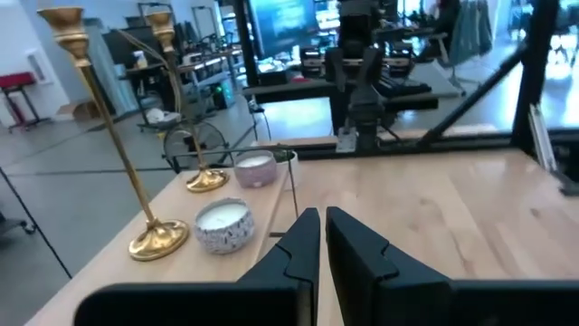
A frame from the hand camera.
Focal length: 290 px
If I'm looking through this camera, how far away is the surface at x=418, y=177?
0.660 m
Not the pixel distance, the real one: how far is the surface at x=169, y=38 from the surface at x=142, y=141?
4.272 m
Please report the distance between the lens and the surface at x=216, y=247.
0.290 m
How much distance separates the camera from the surface at x=169, y=38?
0.374 m
If you measured straight from the surface at x=35, y=58 to the surface at x=418, y=177 with a ruler, what would you get?
6.615 m
